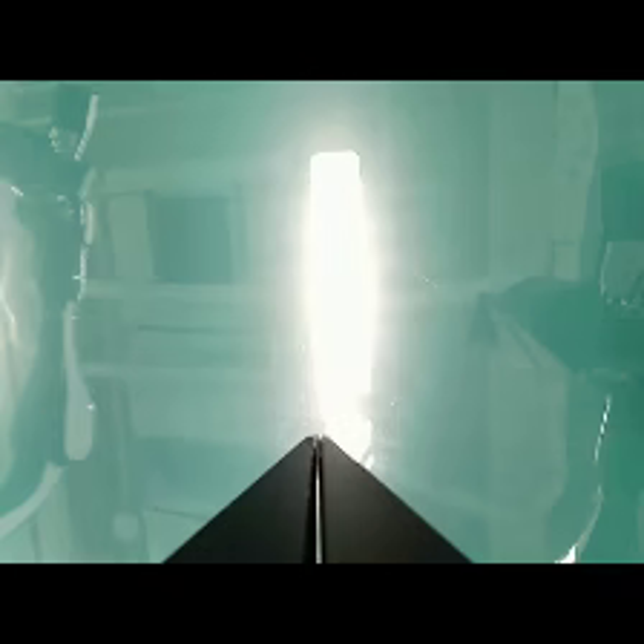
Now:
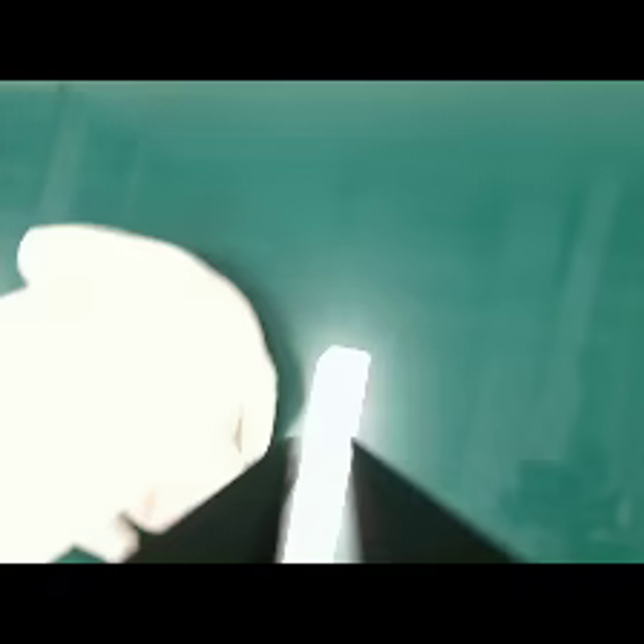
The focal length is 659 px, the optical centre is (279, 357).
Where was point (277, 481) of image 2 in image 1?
on the gripper
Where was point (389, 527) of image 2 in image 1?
on the gripper
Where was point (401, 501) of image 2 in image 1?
on the gripper
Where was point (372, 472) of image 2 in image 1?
on the gripper
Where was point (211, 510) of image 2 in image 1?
on the gripper
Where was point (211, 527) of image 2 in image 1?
on the gripper
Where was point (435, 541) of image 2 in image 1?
on the gripper
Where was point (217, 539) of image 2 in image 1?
on the gripper
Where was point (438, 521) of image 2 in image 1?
on the gripper
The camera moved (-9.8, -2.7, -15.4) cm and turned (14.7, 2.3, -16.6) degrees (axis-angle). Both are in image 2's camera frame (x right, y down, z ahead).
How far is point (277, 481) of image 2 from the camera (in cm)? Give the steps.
In image 1: it moves with the camera, so can't triangulate
Depth by eye ≈ 13.6 cm
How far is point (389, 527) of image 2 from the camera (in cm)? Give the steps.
In image 1: it moves with the camera, so can't triangulate
Depth by eye ≈ 11.6 cm
